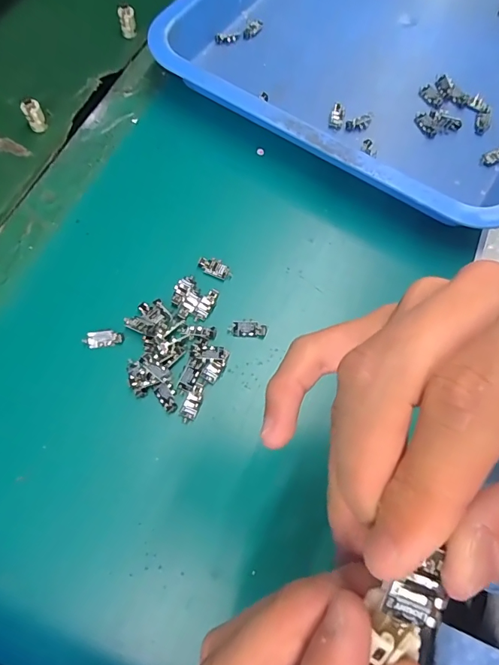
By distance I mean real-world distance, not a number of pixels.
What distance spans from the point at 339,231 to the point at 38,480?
0.277 metres

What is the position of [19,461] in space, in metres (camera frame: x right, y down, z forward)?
(-0.145, 0.081, 0.270)

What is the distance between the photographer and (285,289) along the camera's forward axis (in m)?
0.323

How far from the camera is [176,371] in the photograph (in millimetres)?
291

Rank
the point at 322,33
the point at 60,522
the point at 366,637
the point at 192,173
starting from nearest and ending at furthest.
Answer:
the point at 366,637, the point at 60,522, the point at 192,173, the point at 322,33

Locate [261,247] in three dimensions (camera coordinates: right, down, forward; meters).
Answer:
(0.009, -0.067, 0.336)

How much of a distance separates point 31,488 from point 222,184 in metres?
0.266

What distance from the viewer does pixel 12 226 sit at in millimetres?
332

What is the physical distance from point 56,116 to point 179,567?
14.82 inches

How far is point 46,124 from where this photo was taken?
375mm

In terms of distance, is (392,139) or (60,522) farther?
(392,139)

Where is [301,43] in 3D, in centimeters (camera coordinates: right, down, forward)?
(5.0, -27.4, 40.7)

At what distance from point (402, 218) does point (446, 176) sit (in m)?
0.064

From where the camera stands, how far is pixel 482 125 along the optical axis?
0.381 m

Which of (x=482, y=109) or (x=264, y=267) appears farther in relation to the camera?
(x=482, y=109)

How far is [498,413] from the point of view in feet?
0.296

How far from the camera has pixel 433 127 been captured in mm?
373

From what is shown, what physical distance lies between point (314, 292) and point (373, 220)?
0.084 meters

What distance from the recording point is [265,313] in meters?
0.315

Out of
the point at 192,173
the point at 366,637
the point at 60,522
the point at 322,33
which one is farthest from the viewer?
the point at 322,33

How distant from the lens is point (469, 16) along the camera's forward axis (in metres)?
0.438

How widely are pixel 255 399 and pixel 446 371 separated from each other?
0.201m
